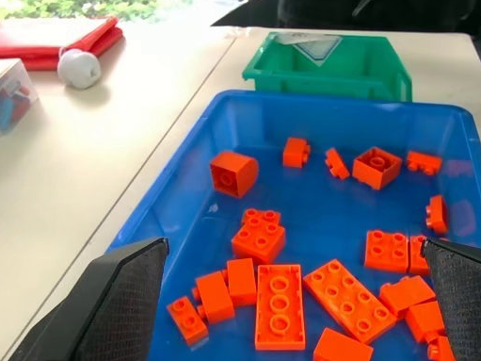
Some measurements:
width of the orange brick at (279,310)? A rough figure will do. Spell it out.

Three centimetres.

